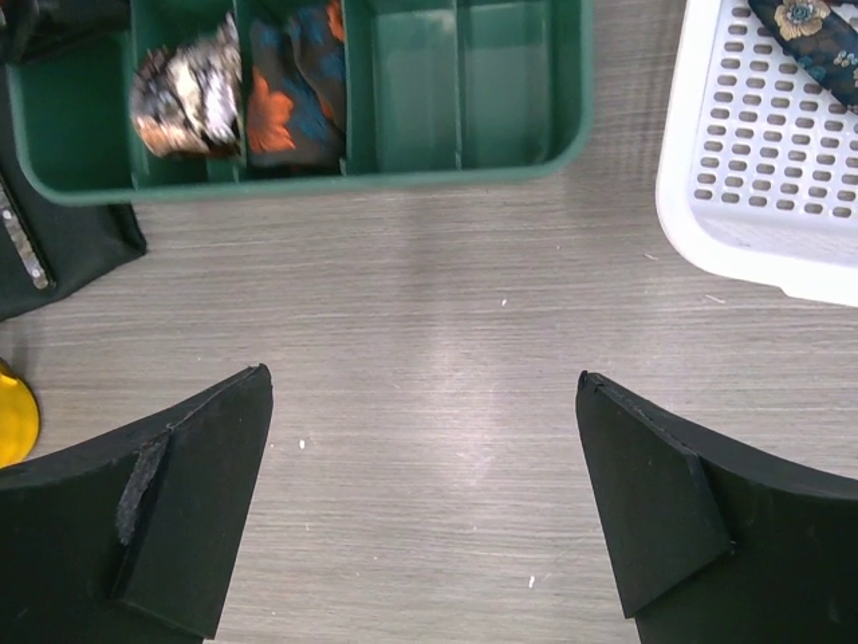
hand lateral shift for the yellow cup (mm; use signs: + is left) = +295
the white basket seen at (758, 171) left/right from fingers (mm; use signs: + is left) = -197
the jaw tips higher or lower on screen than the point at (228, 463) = higher
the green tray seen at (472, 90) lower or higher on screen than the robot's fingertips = higher
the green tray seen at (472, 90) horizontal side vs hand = right
